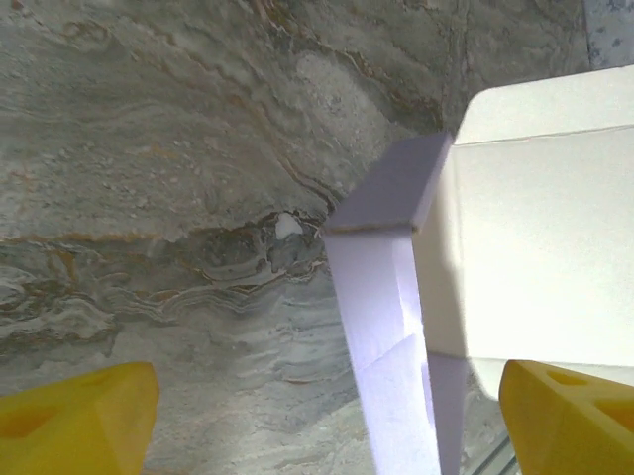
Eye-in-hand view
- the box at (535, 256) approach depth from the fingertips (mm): 180
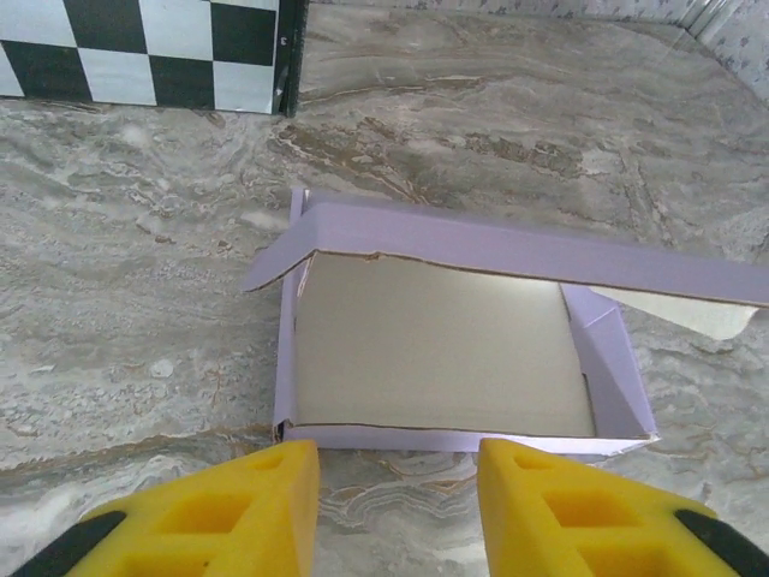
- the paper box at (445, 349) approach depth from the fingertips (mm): 181
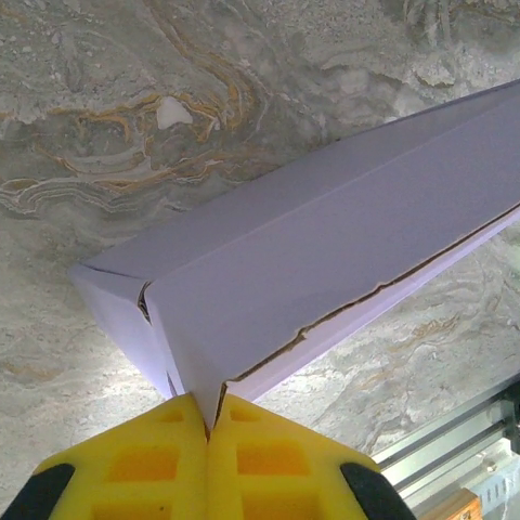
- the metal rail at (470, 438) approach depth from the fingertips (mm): 214
